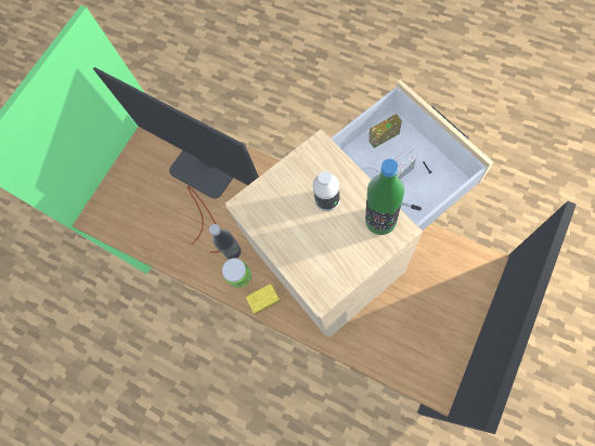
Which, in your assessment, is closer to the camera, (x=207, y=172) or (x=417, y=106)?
(x=417, y=106)

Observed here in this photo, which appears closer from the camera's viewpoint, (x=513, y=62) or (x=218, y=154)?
(x=218, y=154)

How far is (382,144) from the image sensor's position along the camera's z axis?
1409mm

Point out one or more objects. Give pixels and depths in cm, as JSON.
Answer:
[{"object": "bottle", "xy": [326, 192], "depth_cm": 112.4}, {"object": "box", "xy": [405, 161], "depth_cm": 128.0}, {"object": "sponge", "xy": [262, 299], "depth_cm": 155.1}]

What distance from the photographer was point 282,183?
4.132ft

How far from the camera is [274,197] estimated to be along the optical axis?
4.098 feet

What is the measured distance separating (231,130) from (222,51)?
511 millimetres

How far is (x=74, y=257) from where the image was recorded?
2450 millimetres

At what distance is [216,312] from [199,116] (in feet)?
3.442

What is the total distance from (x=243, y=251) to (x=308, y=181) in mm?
482

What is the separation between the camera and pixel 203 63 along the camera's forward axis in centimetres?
275.5

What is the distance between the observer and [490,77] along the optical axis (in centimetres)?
254.0

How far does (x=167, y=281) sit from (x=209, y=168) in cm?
83.0

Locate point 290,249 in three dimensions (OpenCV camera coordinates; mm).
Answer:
(-16, 64, 1200)

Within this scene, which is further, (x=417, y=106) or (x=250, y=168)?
(x=250, y=168)

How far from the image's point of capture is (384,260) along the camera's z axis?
1.167m

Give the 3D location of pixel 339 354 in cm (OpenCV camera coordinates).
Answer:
(12.7, 39.6, 150.2)

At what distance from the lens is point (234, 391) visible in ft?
7.098
